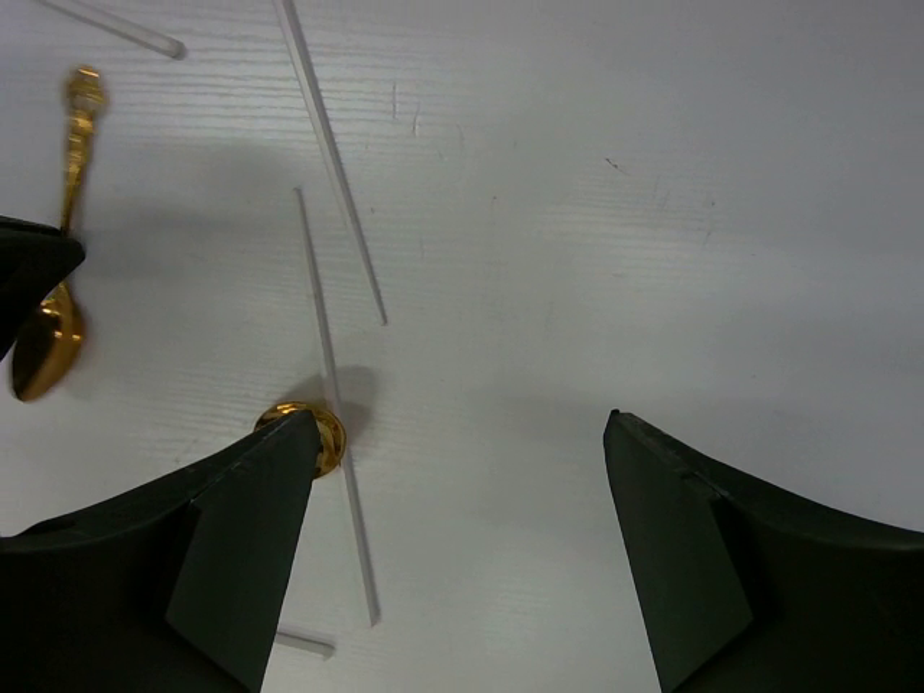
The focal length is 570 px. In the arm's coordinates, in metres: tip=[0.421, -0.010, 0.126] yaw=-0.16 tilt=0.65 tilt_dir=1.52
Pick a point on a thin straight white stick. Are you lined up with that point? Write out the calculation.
Thin straight white stick: at (290, 25)
Going straight down, the gripper lands at: (484, 334)
Offset right in the picture ≈ -0.083 m
Offset up in the picture ≈ 0.138 m
Picture right, in the arm's axes = (cos(yaw), sin(yaw)) = (cos(-0.16), sin(-0.16)) = (0.987, -0.159)
Picture up, in the arm's axes = (-sin(yaw), cos(yaw)) = (0.159, 0.987)
Move = offset right * picture right + offset up * picture up = -0.083 * (0.987, -0.159) + 0.138 * (0.159, 0.987) = (-0.060, 0.149) m
Target = tip + move = (0.421, -0.010) + (-0.060, 0.149) = (0.361, 0.139) m
Length of the move = sqrt((-0.060)^2 + 0.149^2) = 0.161 m
Lined up (within 0.02 m)? 0.161 >= 0.02, so no
